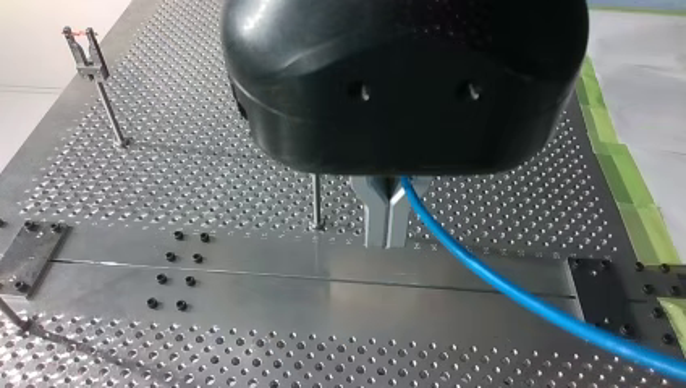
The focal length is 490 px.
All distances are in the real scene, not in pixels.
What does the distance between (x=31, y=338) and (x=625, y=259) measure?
64.0 centimetres

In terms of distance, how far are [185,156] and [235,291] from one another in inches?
9.07

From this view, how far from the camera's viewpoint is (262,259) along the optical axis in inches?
21.99

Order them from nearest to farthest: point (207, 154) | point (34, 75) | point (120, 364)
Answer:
point (120, 364) → point (207, 154) → point (34, 75)

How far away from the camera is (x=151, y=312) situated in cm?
50.9

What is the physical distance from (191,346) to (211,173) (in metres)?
0.241

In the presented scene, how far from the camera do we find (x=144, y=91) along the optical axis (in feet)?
2.477

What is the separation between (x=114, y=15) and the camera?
3.069ft

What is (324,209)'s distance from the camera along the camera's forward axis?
0.611 m

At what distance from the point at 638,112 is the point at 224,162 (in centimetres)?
62.9

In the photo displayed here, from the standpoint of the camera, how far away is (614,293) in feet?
1.754

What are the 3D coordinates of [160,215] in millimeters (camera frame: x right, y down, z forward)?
(-224, 13, 594)

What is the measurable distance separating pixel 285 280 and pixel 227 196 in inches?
5.81

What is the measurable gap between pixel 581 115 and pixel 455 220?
30.7 centimetres

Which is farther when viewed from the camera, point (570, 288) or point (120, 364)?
point (570, 288)

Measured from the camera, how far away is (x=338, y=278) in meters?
0.543

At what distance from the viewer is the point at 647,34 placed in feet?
3.045

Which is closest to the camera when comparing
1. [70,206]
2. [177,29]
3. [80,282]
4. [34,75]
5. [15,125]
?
[80,282]

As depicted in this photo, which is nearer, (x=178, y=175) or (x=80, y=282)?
(x=80, y=282)

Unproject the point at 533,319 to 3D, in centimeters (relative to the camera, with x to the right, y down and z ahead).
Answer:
(19.4, 12.0, 51.6)

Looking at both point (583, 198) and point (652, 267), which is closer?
point (652, 267)

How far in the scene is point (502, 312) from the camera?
20.47 inches

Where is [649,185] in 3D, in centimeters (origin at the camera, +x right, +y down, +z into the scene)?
(39.9, -2.6, 65.1)
